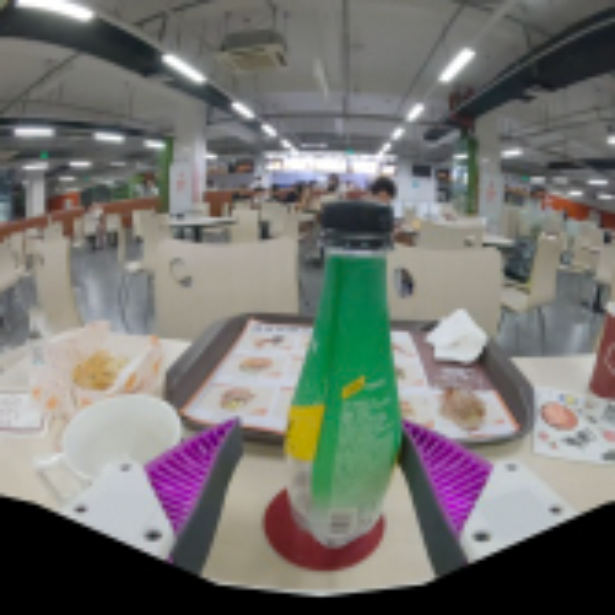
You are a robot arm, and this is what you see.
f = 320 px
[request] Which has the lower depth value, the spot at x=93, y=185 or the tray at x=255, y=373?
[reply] The tray at x=255, y=373
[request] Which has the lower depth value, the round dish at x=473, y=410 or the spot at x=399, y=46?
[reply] The round dish at x=473, y=410
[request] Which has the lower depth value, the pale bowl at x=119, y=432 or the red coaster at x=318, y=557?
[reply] The red coaster
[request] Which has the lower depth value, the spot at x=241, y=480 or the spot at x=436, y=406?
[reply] The spot at x=241, y=480
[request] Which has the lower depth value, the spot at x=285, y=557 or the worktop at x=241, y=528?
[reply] The spot at x=285, y=557
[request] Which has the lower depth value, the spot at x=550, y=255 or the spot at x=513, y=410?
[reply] The spot at x=513, y=410
